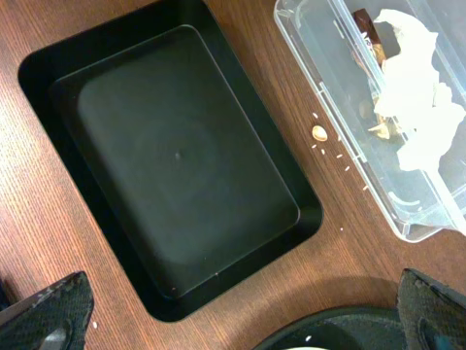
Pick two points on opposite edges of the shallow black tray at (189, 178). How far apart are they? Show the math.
True size ~ 28.1 cm
Edges: (101, 25), (245, 277)
Size in the image = sqrt((245 - 101)**2 + (277 - 25)**2) = 290 px
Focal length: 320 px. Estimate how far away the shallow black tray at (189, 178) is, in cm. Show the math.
Depth = focal length * true size / size in the image = 320 * 28.1 / 290 = 31.0 cm
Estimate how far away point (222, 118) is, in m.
0.34
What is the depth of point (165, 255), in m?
0.32
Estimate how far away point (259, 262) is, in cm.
31.9
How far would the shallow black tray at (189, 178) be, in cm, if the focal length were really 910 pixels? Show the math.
Depth = focal length * true size / size in the image = 910 * 28.1 / 290 = 88.2 cm
